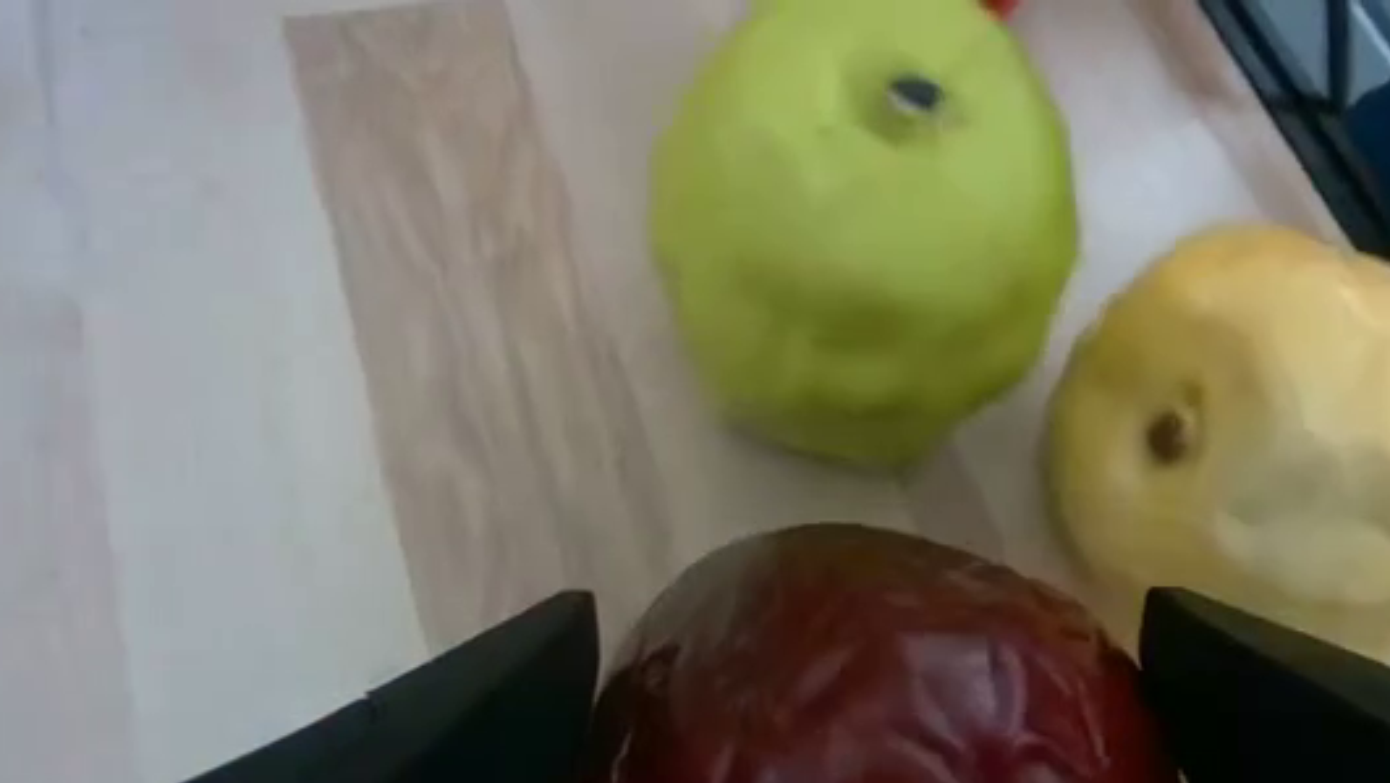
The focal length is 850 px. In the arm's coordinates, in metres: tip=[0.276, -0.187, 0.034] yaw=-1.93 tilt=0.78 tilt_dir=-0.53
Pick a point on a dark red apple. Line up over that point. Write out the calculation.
Dark red apple: pixel (875, 747)
Going straight down, the gripper lands at: (881, 627)
Gap right in the picture ≈ -0.008 m
Gap up in the picture ≈ -0.018 m
Picture right, in the arm's axes = (cos(yaw), sin(yaw)) = (cos(-1.93), sin(-1.93)) = (-0.352, -0.936)
Picture up, in the arm's axes = (-sin(yaw), cos(yaw)) = (0.936, -0.352)
Move = gap right · picture right + gap up · picture up = -0.008 · (-0.352, -0.936) + (-0.018) · (0.936, -0.352) = (-0.014, 0.014) m
Goal = tip + move = (0.276, -0.187) + (-0.014, 0.014) = (0.262, -0.173) m
Length of the move = √((-0.014)² + 0.014²) = 0.01980 m
Lined up already (within 0.02 m)? 0.01980 < 0.02, so yes
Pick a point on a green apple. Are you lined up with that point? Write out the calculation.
Green apple: pixel (862, 223)
Going straight down, the gripper lands at: (881, 627)
Gap right in the picture ≈ -0.004 m
Gap up in the picture ≈ 0.054 m
Picture right, in the arm's axes = (cos(yaw), sin(yaw)) = (cos(-1.93), sin(-1.93)) = (-0.352, -0.936)
Picture up, in the arm's axes = (-sin(yaw), cos(yaw)) = (0.936, -0.352)
Move = gap right · picture right + gap up · picture up = -0.004 · (-0.352, -0.936) + 0.054 · (0.936, -0.352) = (0.052, -0.015) m
Goal = tip + move = (0.276, -0.187) + (0.052, -0.015) = (0.328, -0.202) m
Length of the move = √(0.052² + (-0.015)²) = 0.054 m
Lined up (within 0.02 m)? 0.054 ≥ 0.02, so no
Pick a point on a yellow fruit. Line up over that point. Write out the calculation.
Yellow fruit: pixel (1297, 430)
Going straight down, the gripper lands at: (881, 627)
Gap right in the picture ≈ 0.058 m
Gap up in the picture ≈ 0.027 m
Picture right, in the arm's axes = (cos(yaw), sin(yaw)) = (cos(-1.93), sin(-1.93)) = (-0.352, -0.936)
Picture up, in the arm's axes = (-sin(yaw), cos(yaw)) = (0.936, -0.352)
Move = gap right · picture right + gap up · picture up = 0.058 · (-0.352, -0.936) + 0.027 · (0.936, -0.352) = (0.005, -0.064) m
Goal = tip + move = (0.276, -0.187) + (0.005, -0.064) = (0.281, -0.251) m
Length of the move = √(0.005² + (-0.064)²) = 0.064 m
Lined up already (within 0.02 m)? 0.064 ≥ 0.02, so no
